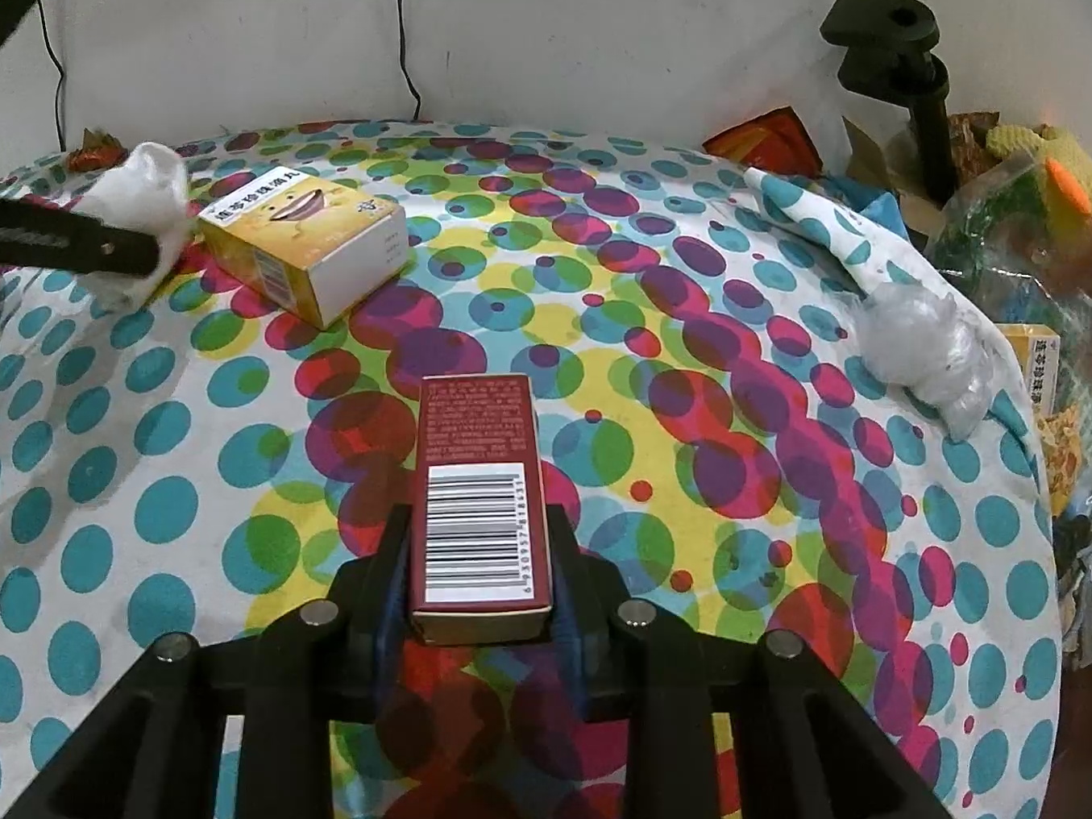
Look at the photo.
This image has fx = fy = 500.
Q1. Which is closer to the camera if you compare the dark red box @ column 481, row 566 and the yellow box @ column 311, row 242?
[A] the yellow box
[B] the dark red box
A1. [B]

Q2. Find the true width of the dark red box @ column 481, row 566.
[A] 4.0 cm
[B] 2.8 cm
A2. [B]

